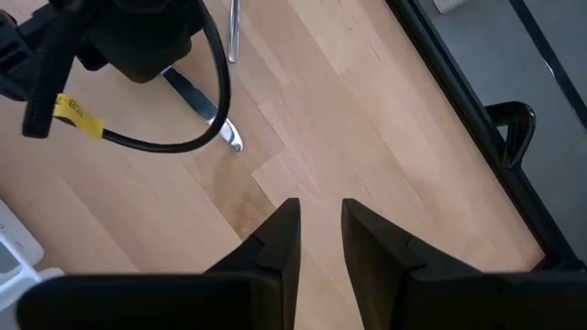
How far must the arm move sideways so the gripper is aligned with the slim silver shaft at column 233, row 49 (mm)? 71 millimeters left
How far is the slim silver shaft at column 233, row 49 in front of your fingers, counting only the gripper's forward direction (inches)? approx. 9.2 inches
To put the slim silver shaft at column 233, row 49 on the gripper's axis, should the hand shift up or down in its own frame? up
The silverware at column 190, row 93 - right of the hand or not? no
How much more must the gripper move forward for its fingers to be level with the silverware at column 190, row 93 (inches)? approx. 8.2 inches
